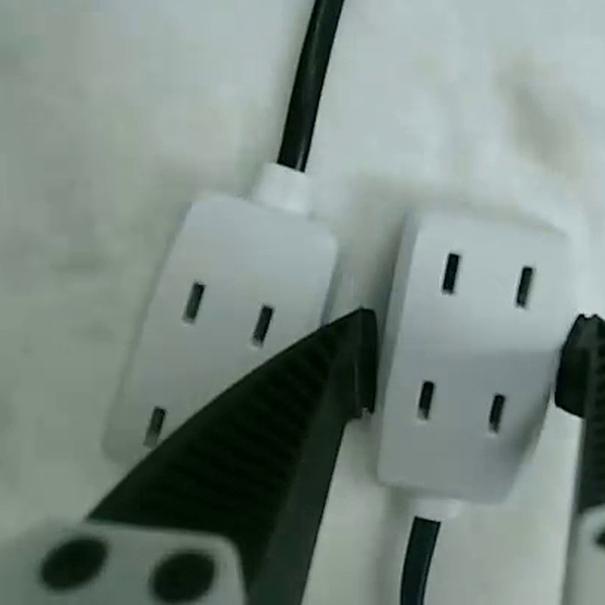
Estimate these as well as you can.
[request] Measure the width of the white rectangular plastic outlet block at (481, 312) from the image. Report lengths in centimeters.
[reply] Somewhere near 2.9 cm.
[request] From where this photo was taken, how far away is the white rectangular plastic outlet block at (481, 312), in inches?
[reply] Roughly 4.3 in.
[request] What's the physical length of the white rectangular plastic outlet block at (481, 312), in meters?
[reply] It's about 0.047 m long.
